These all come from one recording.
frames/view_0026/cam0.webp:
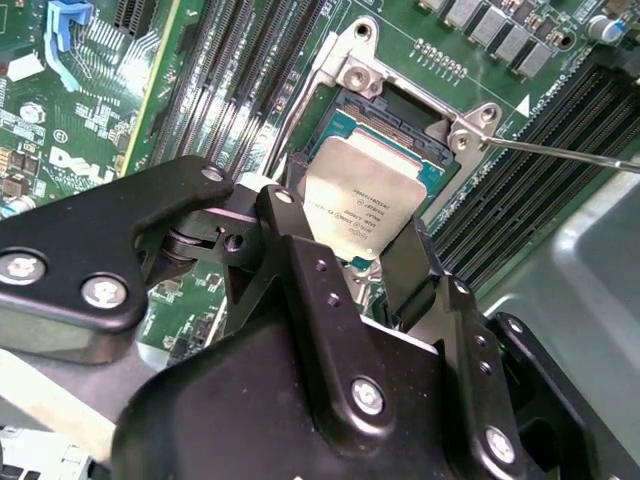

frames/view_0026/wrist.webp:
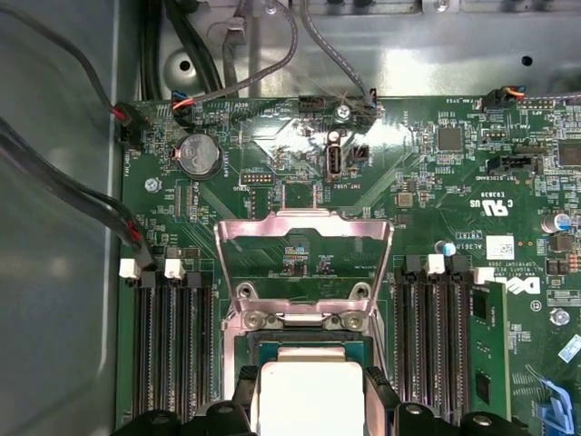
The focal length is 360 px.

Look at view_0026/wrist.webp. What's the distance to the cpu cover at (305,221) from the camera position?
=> 4.7 in
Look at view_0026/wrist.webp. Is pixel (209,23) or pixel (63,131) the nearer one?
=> Pixel (63,131)
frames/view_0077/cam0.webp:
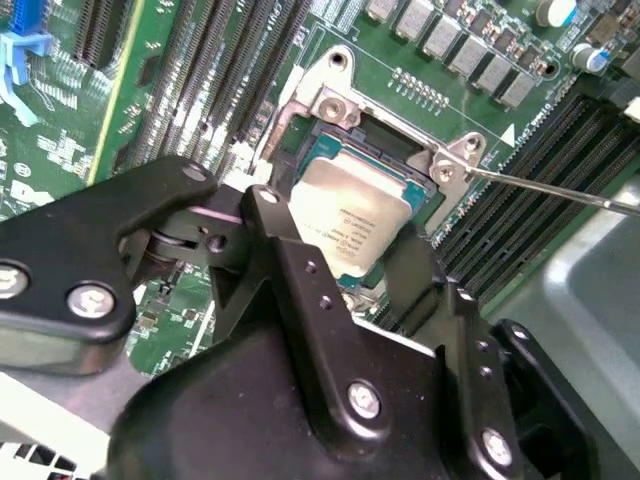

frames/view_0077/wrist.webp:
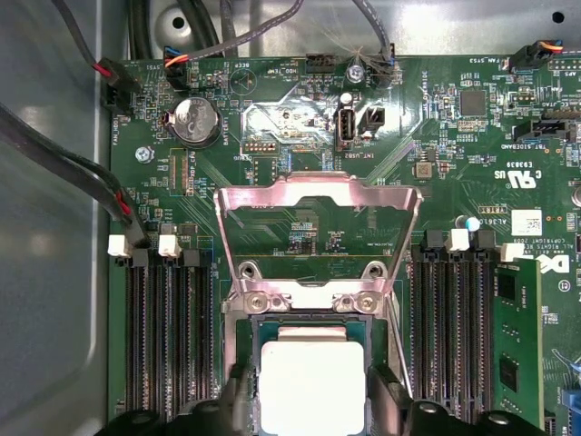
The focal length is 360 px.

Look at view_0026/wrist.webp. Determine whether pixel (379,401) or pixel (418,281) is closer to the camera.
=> Pixel (379,401)
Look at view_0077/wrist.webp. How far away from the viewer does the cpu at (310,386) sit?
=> 5.8 in
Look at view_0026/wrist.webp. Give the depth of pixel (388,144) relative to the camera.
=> 6.9 in
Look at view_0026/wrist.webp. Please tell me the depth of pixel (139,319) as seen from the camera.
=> 6.7 in
